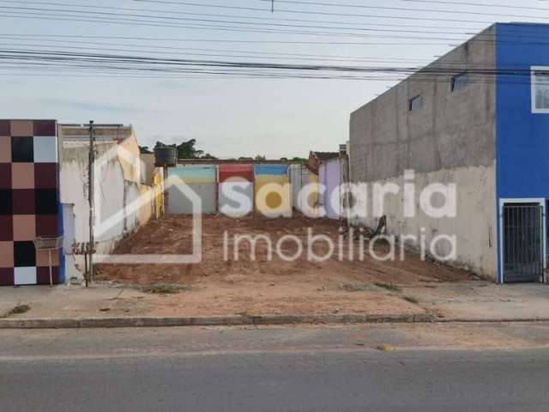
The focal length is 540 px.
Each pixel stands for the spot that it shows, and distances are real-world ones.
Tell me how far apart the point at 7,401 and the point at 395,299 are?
23.7 ft

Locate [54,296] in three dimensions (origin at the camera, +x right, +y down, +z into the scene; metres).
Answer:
(-4.12, 1.69, 10.08)

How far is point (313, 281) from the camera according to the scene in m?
12.4

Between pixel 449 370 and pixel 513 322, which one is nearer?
pixel 449 370

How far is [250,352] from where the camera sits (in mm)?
6789

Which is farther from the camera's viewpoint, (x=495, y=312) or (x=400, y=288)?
(x=400, y=288)

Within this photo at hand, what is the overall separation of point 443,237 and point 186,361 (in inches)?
441

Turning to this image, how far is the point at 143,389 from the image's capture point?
206 inches

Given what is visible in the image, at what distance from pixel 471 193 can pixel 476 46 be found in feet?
12.3

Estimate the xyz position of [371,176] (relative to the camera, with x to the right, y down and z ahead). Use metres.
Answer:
(4.16, -1.27, 23.02)

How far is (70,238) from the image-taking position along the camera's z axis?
11.1m

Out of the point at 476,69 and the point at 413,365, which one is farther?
the point at 476,69

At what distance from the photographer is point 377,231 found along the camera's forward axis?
68.8 feet

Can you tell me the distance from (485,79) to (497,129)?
135cm

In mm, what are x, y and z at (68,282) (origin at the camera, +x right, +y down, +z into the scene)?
(-4278, 1592, 11164)

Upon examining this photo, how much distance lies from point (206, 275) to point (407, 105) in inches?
392

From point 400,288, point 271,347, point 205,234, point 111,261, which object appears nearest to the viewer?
point 271,347

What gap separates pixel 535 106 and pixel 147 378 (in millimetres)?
11575

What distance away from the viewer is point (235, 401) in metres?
4.91

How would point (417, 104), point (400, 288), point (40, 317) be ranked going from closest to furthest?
point (40, 317) → point (400, 288) → point (417, 104)

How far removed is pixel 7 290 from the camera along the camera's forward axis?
10633 millimetres

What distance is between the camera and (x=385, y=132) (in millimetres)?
21234

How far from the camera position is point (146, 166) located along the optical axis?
111ft
